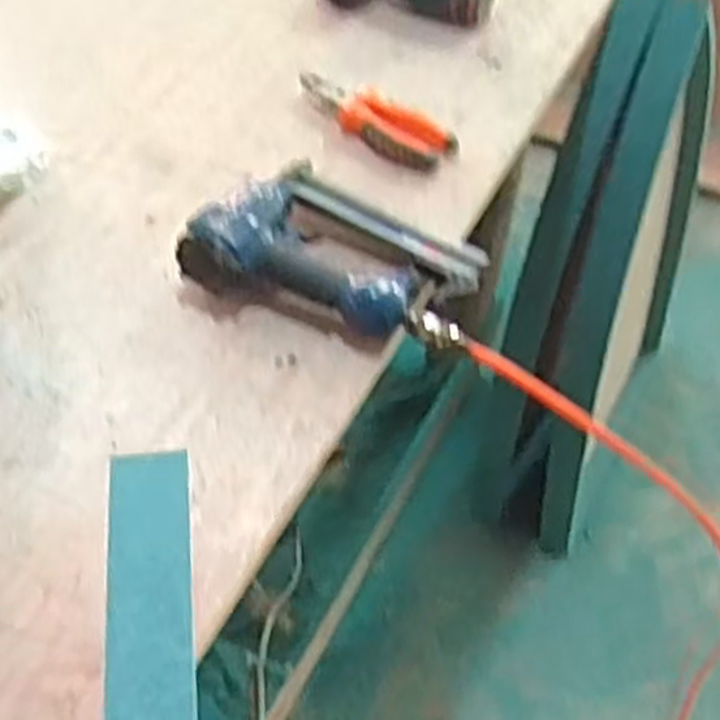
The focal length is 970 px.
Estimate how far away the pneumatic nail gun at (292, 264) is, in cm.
84.1
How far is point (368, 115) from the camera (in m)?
0.948
